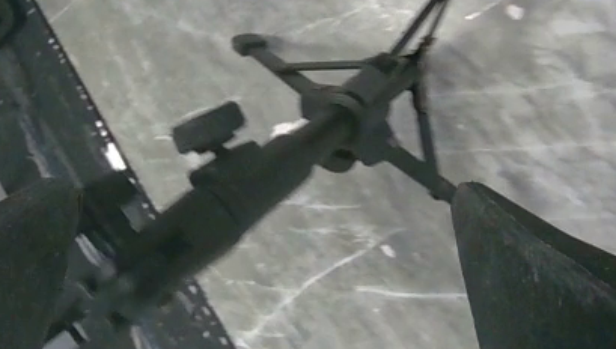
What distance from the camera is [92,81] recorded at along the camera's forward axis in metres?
0.421

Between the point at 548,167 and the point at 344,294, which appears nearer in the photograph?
the point at 548,167

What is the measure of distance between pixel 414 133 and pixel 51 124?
0.846ft

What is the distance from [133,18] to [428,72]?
18.6 centimetres

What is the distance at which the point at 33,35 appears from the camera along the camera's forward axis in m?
0.430

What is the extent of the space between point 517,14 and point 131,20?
227mm

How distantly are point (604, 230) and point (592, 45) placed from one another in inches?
3.41

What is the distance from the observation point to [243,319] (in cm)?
42.5

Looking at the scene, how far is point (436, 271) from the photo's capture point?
0.354m

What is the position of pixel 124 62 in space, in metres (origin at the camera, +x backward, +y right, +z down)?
(-0.404, -0.116, -0.071)

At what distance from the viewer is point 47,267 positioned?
0.437ft

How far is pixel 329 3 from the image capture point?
0.333 metres

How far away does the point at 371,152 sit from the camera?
0.253 metres

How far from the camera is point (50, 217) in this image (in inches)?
5.22

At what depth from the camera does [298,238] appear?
0.387 metres

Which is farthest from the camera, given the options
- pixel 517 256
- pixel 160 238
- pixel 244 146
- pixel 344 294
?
pixel 344 294

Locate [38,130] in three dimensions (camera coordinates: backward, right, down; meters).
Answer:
(-0.453, -0.190, -0.031)

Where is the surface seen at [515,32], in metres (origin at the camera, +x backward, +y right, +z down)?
(-0.298, 0.095, -0.066)

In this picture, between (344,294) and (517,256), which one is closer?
(517,256)

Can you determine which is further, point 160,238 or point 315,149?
point 315,149

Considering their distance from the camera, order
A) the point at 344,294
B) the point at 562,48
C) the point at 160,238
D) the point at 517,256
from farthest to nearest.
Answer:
the point at 344,294, the point at 562,48, the point at 160,238, the point at 517,256

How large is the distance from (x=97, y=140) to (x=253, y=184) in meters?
0.274
